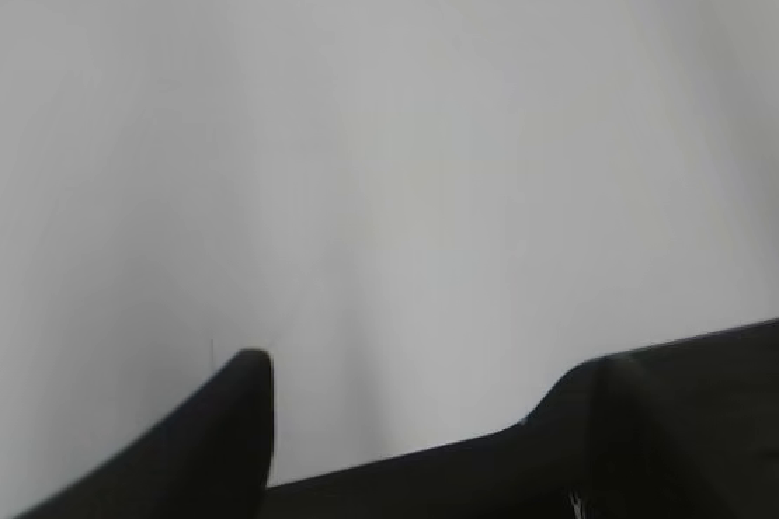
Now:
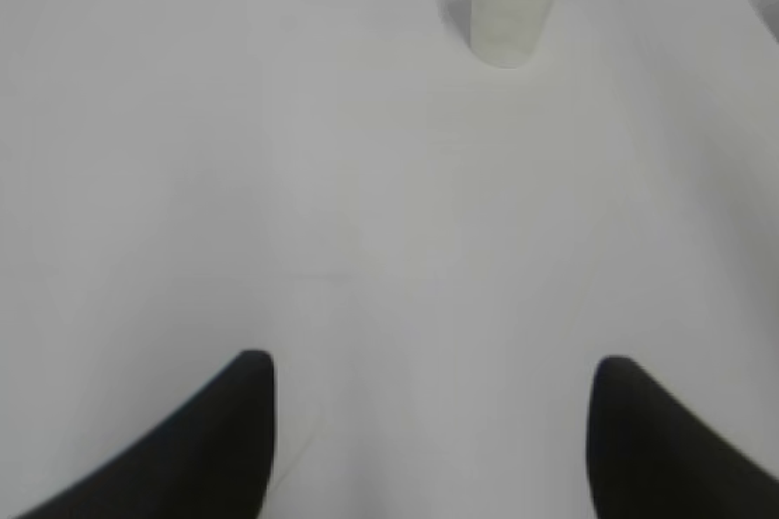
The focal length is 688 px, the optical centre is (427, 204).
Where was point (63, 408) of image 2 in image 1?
[53, 286]
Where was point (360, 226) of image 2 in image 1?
[332, 87]
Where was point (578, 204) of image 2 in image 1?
[558, 55]
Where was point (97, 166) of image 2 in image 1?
[43, 25]
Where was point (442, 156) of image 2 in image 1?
[416, 4]
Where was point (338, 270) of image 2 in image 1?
[313, 136]
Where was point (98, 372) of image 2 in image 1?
[82, 249]
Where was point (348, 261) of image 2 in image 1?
[323, 126]
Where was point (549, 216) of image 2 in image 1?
[527, 70]
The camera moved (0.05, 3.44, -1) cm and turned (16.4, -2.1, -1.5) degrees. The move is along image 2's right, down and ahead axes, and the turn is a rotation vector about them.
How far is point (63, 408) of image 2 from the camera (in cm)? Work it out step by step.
Match in image 1: (53, 286)
Lens distortion: small
With the camera's turn undone = (53, 286) rotated by (-16.4, 2.1, 1.5) degrees = (53, 484)
Parallax in y = 484 - 408 = 76 px
Pixels from centre = 484 - 204 = 280 px
Depth = (focal length · move down - pixels from centre · move ahead) / parallax = (688 · 3.44 - 280 · (-1)) / 76 = (2366.72 - (-280)) / 76 = 2646.72 / 76 = 34.8 cm
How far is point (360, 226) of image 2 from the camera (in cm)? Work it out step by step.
Match in image 1: (332, 87)
Lens distortion: small
With the camera's turn undone = (332, 87) rotated by (-16.4, 2.1, 1.5) degrees = (359, 283)
Parallax in y = 283 - 226 = 57 px
Pixels from centre = 283 - 204 = 79 px
Depth = (focal length · move down - pixels from centre · move ahead) / parallax = (688 · 3.44 - 79 · (-1)) / 57 = (2366.72 - (-79)) / 57 = 2445.72 / 57 = 42.9 cm
